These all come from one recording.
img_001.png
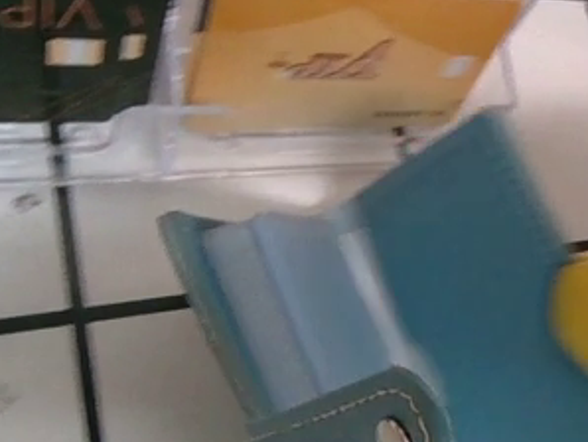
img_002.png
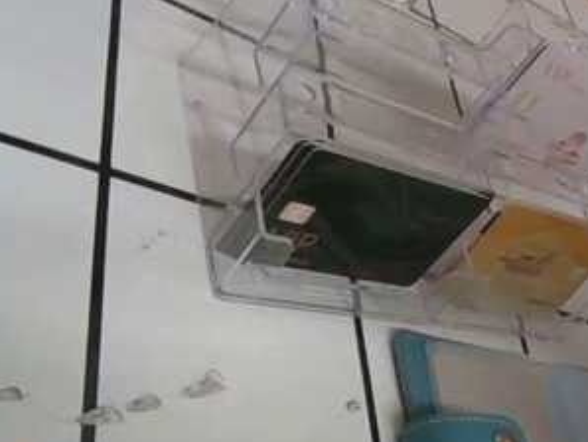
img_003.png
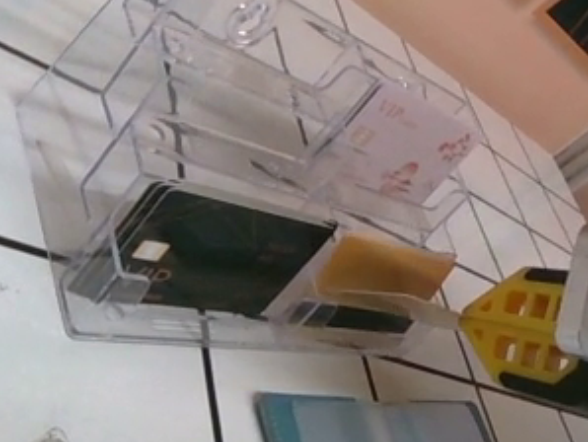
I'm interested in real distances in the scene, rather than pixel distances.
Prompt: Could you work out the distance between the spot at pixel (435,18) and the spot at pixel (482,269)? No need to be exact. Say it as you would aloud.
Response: Thirty-two centimetres

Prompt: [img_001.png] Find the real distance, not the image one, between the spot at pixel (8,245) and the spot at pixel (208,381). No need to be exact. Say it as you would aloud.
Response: Six centimetres

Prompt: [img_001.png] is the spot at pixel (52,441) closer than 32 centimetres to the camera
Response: Yes

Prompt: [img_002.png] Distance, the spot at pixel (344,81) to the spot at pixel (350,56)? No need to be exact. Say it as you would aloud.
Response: Two centimetres

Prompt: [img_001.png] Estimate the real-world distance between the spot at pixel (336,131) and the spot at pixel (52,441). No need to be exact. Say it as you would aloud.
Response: Eleven centimetres

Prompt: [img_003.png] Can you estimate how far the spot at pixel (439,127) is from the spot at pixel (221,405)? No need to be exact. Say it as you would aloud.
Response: Sixteen centimetres

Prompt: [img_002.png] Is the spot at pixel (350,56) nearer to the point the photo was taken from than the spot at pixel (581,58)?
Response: No

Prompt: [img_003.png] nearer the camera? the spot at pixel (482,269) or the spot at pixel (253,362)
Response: The spot at pixel (253,362)

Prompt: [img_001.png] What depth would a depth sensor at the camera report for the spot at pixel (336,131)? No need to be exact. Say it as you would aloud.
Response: Twenty-four centimetres

